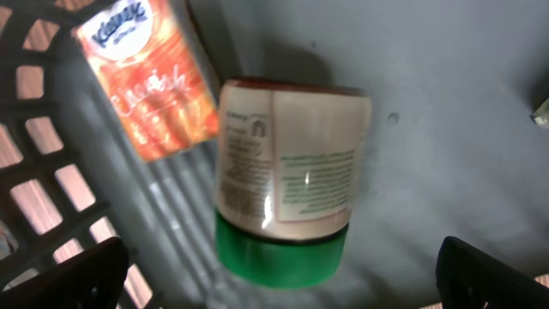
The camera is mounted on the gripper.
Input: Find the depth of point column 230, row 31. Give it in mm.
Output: 154 mm
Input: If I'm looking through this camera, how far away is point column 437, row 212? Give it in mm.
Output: 174 mm
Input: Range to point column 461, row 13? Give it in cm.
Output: 14.6 cm
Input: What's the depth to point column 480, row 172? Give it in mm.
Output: 166 mm
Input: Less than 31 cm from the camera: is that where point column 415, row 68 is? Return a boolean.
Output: True
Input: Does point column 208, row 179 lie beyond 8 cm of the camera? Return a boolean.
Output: True
